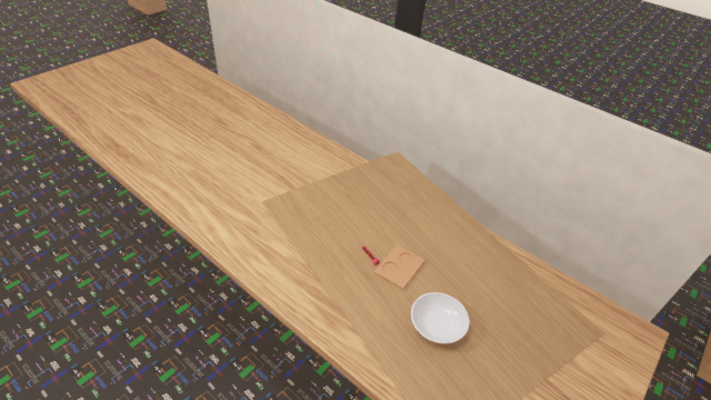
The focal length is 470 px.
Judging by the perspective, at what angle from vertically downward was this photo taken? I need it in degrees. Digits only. 47
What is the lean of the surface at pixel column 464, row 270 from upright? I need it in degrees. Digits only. 90
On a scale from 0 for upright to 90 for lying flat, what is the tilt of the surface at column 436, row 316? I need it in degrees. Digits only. 89
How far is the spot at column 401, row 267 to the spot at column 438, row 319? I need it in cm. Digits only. 14.1
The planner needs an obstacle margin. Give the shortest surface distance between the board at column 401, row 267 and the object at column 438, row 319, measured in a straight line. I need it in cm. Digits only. 4.8
